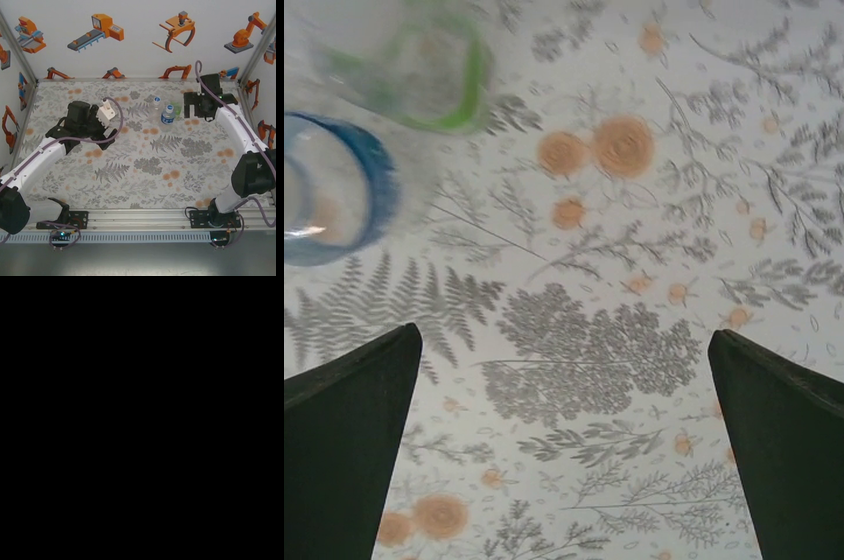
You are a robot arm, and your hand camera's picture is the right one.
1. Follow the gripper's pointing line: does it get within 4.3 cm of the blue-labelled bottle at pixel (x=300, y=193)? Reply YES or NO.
NO
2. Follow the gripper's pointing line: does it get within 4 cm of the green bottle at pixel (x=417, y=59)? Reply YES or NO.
NO
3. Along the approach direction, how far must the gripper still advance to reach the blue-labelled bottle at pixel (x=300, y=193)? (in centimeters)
It's 4.4 cm.
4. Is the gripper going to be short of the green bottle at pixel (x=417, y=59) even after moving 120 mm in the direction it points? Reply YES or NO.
YES
